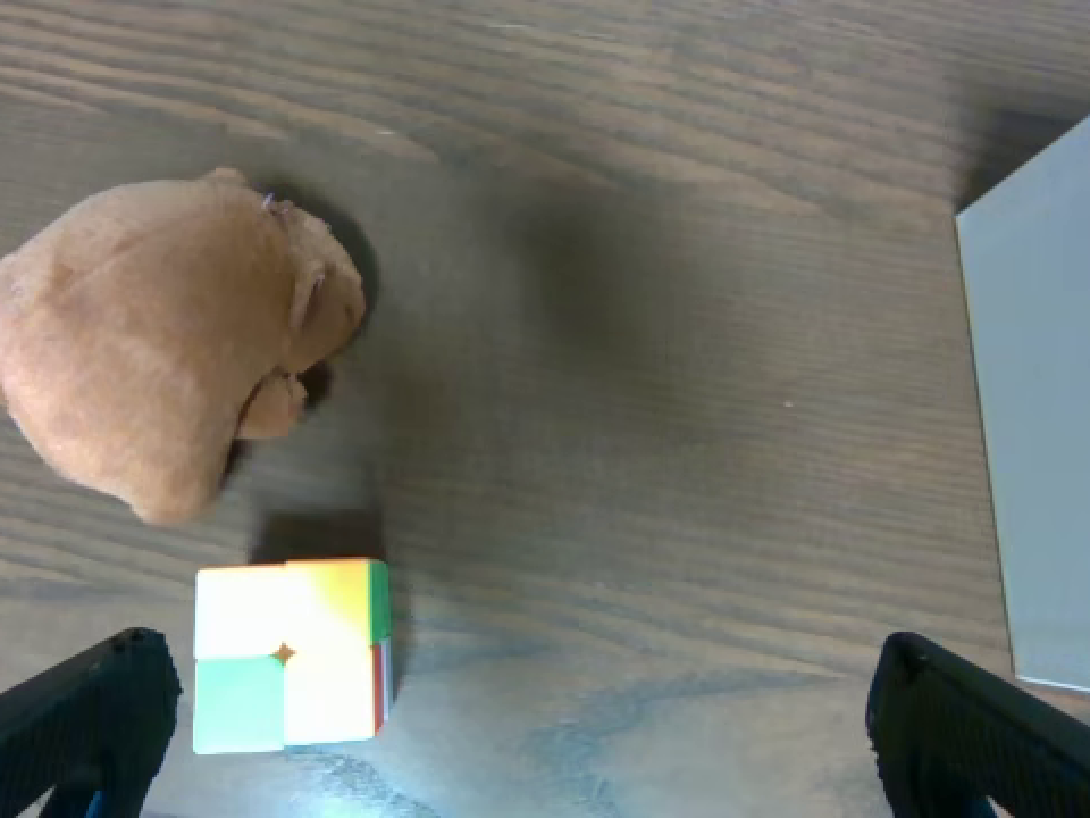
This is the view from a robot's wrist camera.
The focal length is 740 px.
Is the brown plush toy's width under 71 mm?
A. No
B. Yes
-> A
Find the depth of the small coloured puzzle cube.
A. 1888 mm
B. 431 mm
C. 206 mm
D. 902 mm
-> C
The brown plush toy — depth?
A. 287 mm
B. 128 mm
C. 192 mm
D. 86 mm
-> C
Distance from the brown plush toy at (151, 321) to the small coloured puzzle cube at (291, 616)?
A. 54 mm
B. 88 mm
-> B
